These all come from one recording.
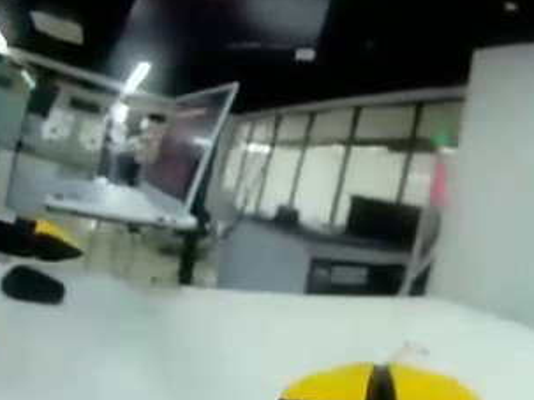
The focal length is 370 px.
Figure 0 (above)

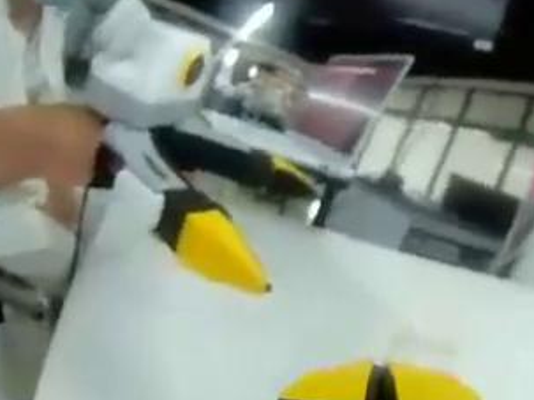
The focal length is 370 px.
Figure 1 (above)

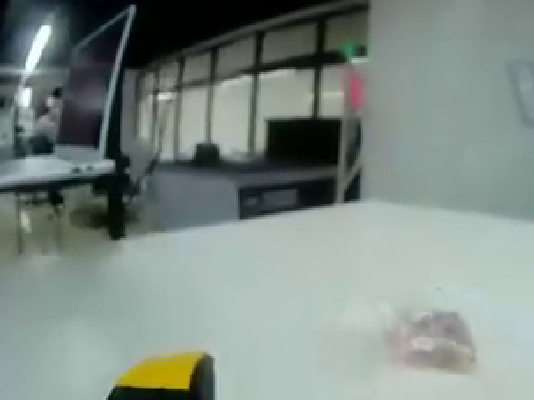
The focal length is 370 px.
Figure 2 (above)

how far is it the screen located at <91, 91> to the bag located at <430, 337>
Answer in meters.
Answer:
0.63 m
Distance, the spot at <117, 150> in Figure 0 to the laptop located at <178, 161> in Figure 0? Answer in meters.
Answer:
4.68 m
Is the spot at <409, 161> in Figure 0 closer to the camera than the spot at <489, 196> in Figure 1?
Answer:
No
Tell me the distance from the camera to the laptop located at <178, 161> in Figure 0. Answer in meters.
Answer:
0.74 m
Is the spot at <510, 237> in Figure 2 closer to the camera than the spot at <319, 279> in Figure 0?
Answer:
Yes
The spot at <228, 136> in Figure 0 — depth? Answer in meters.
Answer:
6.17 m
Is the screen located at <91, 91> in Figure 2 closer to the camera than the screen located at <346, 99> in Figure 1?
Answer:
Yes
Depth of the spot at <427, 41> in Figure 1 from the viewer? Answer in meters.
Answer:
0.63 m
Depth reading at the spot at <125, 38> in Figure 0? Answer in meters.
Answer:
0.85 m
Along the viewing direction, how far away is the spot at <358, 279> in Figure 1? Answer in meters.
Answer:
0.53 m
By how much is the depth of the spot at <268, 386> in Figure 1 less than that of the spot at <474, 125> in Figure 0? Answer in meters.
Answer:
2.37 m
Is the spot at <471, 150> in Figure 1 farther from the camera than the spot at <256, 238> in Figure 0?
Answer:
Yes
